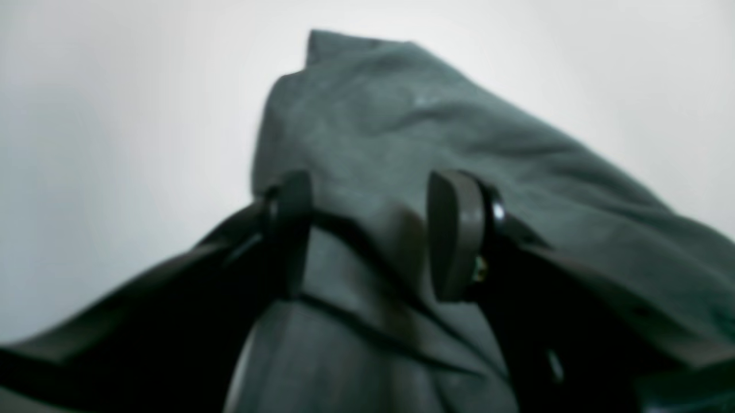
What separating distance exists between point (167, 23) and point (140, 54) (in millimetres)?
23

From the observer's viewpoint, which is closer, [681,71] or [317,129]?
[317,129]

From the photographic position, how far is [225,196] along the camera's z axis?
160mm

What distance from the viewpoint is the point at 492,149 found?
0.170m

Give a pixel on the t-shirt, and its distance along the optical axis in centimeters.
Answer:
(402, 115), 17.3 centimeters

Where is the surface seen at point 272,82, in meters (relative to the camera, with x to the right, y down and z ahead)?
(-0.056, -0.070, 0.171)

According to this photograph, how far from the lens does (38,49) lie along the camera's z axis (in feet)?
0.502

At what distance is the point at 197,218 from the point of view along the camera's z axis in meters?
0.156

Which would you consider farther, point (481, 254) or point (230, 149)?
point (230, 149)

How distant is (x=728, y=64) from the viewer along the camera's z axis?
0.231 meters

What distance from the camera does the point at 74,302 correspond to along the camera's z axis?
0.142 meters

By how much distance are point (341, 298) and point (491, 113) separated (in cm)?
12.7

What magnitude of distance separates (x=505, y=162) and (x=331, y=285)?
0.113 m

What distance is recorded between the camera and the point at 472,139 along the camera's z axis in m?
0.171

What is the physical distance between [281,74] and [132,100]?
76 millimetres

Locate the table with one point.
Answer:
(86, 115)

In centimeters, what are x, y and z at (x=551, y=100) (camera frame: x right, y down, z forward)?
(11.4, -7.0, 19.9)

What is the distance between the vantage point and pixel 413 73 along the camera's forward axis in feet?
0.590

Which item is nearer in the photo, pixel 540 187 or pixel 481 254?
pixel 481 254
